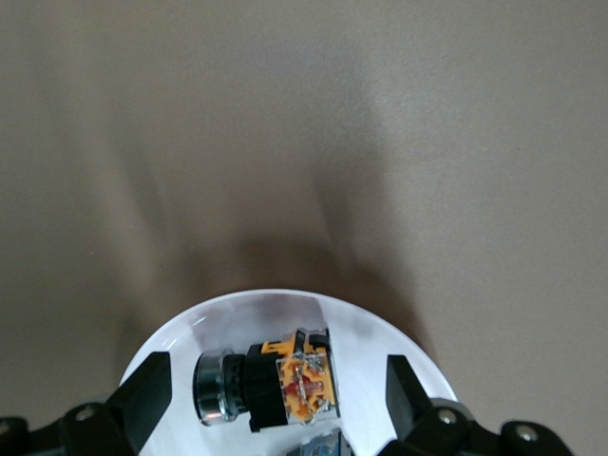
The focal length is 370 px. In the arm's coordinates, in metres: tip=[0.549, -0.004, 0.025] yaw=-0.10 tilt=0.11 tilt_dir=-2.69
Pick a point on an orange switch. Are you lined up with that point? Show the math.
Orange switch: at (294, 382)
Spot straight below the gripper: (283, 359)
Offset right in the image ≈ 0.005 m
Offset up in the image ≈ -0.011 m
Image right, in the arm's axes = (cos(yaw), sin(yaw)) = (cos(-0.10), sin(-0.10)) = (0.995, -0.100)
Image up, in the arm's axes = (-sin(yaw), cos(yaw)) = (0.100, 0.995)
Move = offset right × image right + offset up × image up = 0.005 × (0.995, -0.100) + (-0.011) × (0.100, 0.995) = (0.004, -0.011) m
Target = tip + move = (0.549, -0.004) + (0.004, -0.011) = (0.553, -0.015) m
Distance to move = √(0.004² + (-0.011)²) = 0.012 m
Lined up (within 0.02 m)? 0.012 < 0.02, so yes
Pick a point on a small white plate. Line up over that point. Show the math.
Small white plate: at (380, 332)
Spot straight below the gripper: (283, 359)
Offset right in the image ≈ 0.047 m
Offset up in the image ≈ 0.003 m
Image right, in the arm's axes = (cos(yaw), sin(yaw)) = (cos(-0.10), sin(-0.10)) = (0.995, -0.100)
Image up, in the arm's axes = (-sin(yaw), cos(yaw)) = (0.100, 0.995)
Move = offset right × image right + offset up × image up = 0.047 × (0.995, -0.100) + 0.003 × (0.100, 0.995) = (0.047, -0.002) m
Target = tip + move = (0.549, -0.004) + (0.047, -0.002) = (0.596, -0.006) m
Distance to move = √(0.047² + (-0.002)²) = 0.047 m
Lined up before moving (within 0.02 m)? 0.047 ≥ 0.02, so no
